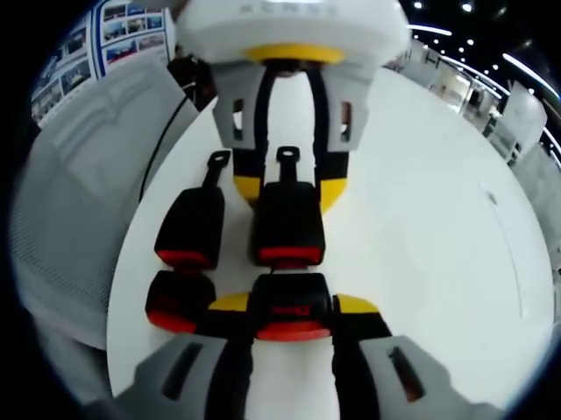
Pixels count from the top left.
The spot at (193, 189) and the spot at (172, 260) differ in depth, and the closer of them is the spot at (172, 260).
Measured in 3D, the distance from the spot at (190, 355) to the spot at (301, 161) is 0.213 metres.
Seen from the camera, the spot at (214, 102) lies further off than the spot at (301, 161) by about 0.133 metres.
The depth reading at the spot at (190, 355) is 0.047 metres.
